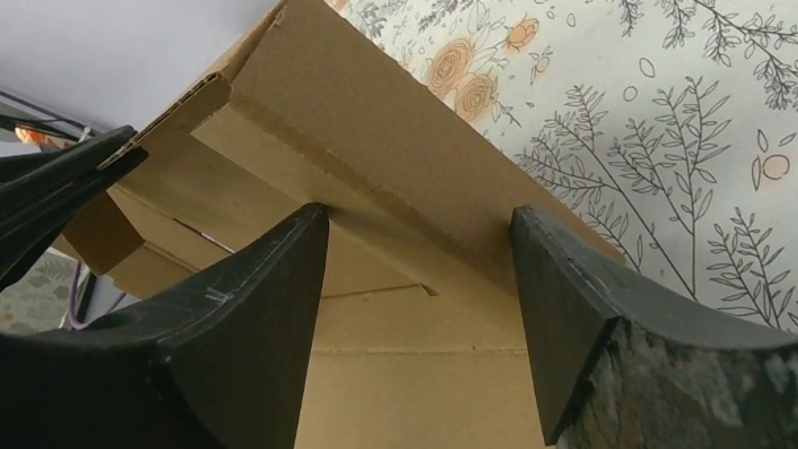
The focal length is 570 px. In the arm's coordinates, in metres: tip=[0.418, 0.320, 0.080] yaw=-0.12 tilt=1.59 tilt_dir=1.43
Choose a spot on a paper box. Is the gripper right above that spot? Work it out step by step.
Paper box: at (306, 124)
Going straight down, the gripper lands at: (418, 213)
Error right in the picture ~ 0.010 m (measured in the arm's xy plane; from this camera angle, the point appears left of the landing spot)
Error up in the picture ~ -0.002 m
Picture right, in the arm's axes = (cos(yaw), sin(yaw)) = (cos(-0.12), sin(-0.12)) = (0.993, -0.120)
Picture up, in the arm's axes = (-sin(yaw), cos(yaw)) = (0.120, 0.993)
Move = error right * picture right + error up * picture up = 0.010 * (0.993, -0.120) + (-0.002) * (0.120, 0.993) = (0.010, -0.003) m
Goal = tip + move = (0.418, 0.320) + (0.010, -0.003) = (0.428, 0.317) m
Distance to move = sqrt(0.010**2 + (-0.003)**2) = 0.010 m
Lined up (within 0.02 m)? 0.010 < 0.02, so yes
